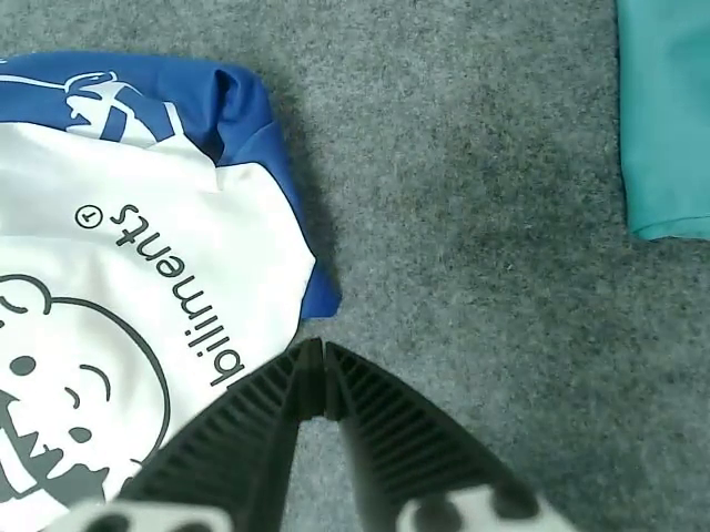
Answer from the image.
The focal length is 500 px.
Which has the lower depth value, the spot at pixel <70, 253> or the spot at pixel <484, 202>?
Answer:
That's the spot at pixel <70, 253>.
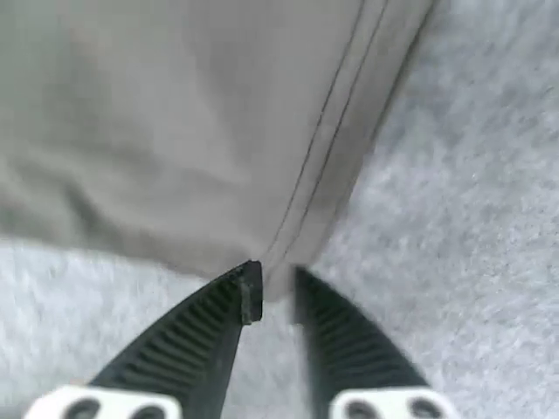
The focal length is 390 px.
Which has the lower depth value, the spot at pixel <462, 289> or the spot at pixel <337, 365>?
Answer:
That's the spot at pixel <337, 365>.
